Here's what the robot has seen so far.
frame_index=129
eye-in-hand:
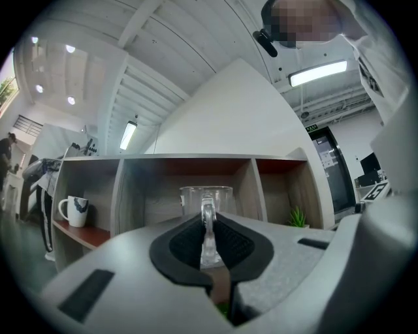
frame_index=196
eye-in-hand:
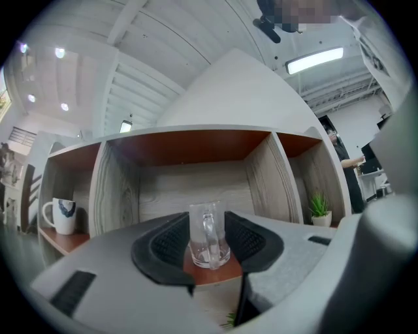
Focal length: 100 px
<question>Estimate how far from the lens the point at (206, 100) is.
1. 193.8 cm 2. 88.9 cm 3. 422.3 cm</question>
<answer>2</answer>
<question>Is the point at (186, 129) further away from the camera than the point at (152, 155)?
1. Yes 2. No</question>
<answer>2</answer>
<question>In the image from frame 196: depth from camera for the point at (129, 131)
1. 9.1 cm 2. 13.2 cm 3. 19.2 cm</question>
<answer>2</answer>
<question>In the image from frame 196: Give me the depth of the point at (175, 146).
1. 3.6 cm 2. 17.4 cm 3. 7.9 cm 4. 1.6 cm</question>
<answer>2</answer>
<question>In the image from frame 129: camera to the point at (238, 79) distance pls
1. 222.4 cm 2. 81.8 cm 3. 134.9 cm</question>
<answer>2</answer>
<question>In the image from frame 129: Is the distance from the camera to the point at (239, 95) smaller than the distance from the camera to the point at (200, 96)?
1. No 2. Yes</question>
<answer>2</answer>
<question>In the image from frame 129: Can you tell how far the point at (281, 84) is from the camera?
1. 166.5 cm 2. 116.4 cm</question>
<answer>2</answer>
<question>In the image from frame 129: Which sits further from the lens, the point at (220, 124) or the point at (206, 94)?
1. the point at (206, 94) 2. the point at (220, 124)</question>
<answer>1</answer>
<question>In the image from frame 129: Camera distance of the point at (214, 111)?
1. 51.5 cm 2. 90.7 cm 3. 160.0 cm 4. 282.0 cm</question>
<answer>2</answer>
